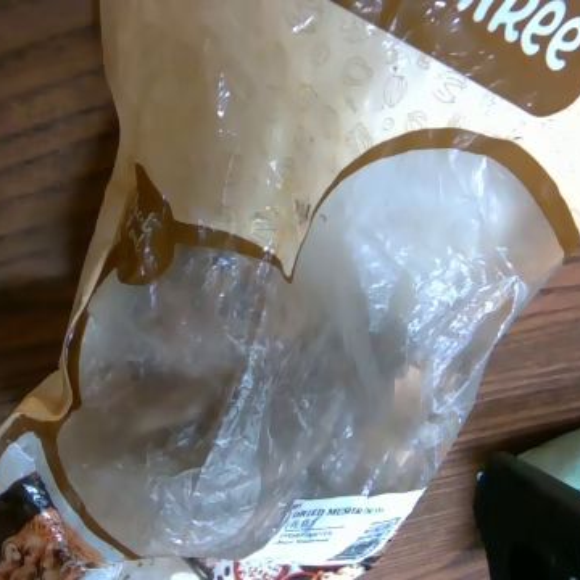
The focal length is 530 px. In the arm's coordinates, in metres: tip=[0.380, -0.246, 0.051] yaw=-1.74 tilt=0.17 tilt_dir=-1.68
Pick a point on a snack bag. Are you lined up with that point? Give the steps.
Snack bag: pixel (295, 355)
Where the gripper would land: (196, 409)
Offset right in the image ≈ 0.021 m
Offset up in the image ≈ 0.012 m
Image right, in the arm's axes = (cos(yaw), sin(yaw)) = (cos(-1.74), sin(-1.74)) = (-0.168, -0.986)
Image up, in the arm's axes = (-sin(yaw), cos(yaw)) = (0.986, -0.168)
Move = offset right * image right + offset up * image up = 0.021 * (-0.168, -0.986) + 0.012 * (0.986, -0.168) = (0.008, -0.023) m
Target = tip + move = (0.380, -0.246) + (0.008, -0.023) = (0.388, -0.269) m
Distance to move = sqrt(0.008^2 + (-0.023)^2) = 0.024 m
Lined up (within 0.02 m)? 0.024 >= 0.02, so no
